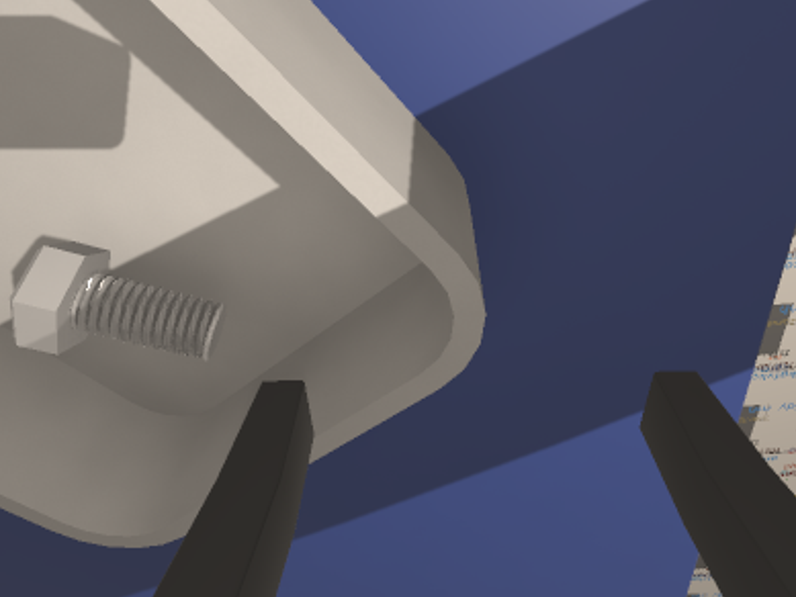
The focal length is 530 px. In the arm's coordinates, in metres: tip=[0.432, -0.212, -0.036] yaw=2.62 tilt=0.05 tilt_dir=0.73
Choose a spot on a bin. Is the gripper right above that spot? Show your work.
Bin: pixel (68, 125)
Going straight down, the gripper lands at: (468, 321)
Offset right in the picture ≈ -0.113 m
Offset up in the picture ≈ 0.033 m
Picture right, in the arm's axes = (cos(yaw), sin(yaw)) = (cos(2.62), sin(2.62)) = (-0.867, 0.498)
Picture up, in the arm's axes = (-sin(yaw), cos(yaw)) = (-0.498, -0.867)
Move = offset right * picture right + offset up * picture up = -0.113 * (-0.867, 0.498) + 0.033 * (-0.498, -0.867) = (0.082, -0.085) m
Goal = tip + move = (0.432, -0.212) + (0.082, -0.085) = (0.514, -0.297) m
Length of the move = sqrt(0.082^2 + (-0.085)^2) = 0.118 m
Lined up (within 0.02 m)? 0.118 >= 0.02, so no
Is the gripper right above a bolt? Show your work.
Bolt: pixel (105, 305)
Going straight down, the gripper lands at: (468, 321)
Offset right in the picture ≈ -0.108 m
Offset up in the picture ≈ -0.016 m (as if seen from straight overhead; perspective puts the point's pixel above the landing spot)
Picture right, in the arm's axes = (cos(yaw), sin(yaw)) = (cos(2.62), sin(2.62)) = (-0.867, 0.498)
Picture up, in the arm's axes = (-sin(yaw), cos(yaw)) = (-0.498, -0.867)
Move = offset right * picture right + offset up * picture up = -0.108 * (-0.867, 0.498) + (-0.016) * (-0.498, -0.867) = (0.102, -0.040) m
Goal = tip + move = (0.432, -0.212) + (0.102, -0.040) = (0.534, -0.252) m
Length of the move = sqrt(0.102^2 + (-0.040)^2) = 0.110 m
Lined up (within 0.02 m)? 0.110 >= 0.02, so no
